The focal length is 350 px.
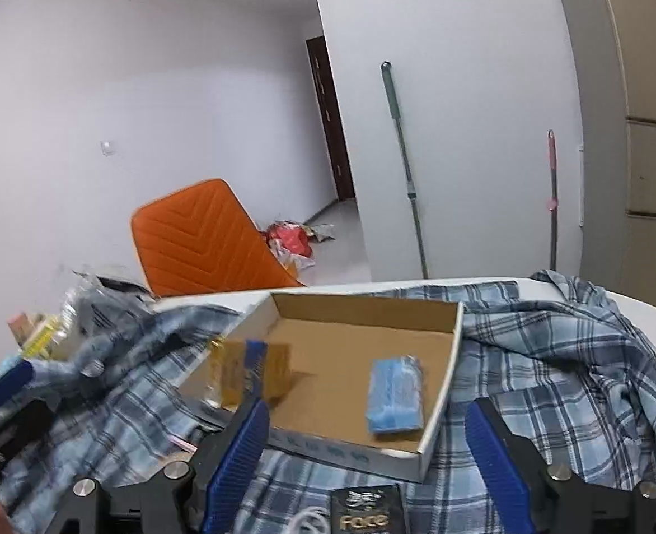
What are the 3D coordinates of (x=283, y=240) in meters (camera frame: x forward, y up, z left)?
(2.585, 0.201, 0.336)

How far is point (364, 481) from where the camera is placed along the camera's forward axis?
8.39 inches

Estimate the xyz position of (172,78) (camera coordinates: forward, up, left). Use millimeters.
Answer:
(1968, 1341, 1104)

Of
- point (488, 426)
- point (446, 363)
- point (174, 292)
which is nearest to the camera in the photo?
point (488, 426)

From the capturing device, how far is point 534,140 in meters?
1.07

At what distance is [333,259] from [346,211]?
1371 millimetres

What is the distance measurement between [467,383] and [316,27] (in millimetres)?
4484

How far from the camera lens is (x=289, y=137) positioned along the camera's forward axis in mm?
3400

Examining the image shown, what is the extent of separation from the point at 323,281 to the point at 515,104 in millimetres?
1674

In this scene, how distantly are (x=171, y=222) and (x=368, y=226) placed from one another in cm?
84.6

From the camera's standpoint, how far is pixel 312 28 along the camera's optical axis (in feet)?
11.59

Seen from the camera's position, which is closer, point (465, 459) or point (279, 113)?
point (465, 459)

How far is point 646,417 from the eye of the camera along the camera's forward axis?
5.64 inches

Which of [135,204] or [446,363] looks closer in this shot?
[446,363]

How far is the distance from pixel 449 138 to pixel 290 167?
94.67 inches

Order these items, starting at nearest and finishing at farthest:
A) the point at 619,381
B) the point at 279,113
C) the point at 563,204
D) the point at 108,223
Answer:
the point at 619,381, the point at 563,204, the point at 108,223, the point at 279,113

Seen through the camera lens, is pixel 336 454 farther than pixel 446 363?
No

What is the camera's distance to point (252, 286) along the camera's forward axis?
1.06 meters

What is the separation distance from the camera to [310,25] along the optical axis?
352.3 cm

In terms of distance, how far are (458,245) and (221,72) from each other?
2.35 m

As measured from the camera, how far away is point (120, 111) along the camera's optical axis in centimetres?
162.8

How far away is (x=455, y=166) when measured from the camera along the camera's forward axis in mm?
1246

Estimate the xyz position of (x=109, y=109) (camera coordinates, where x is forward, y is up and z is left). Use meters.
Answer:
(1.558, 0.952, 1.278)
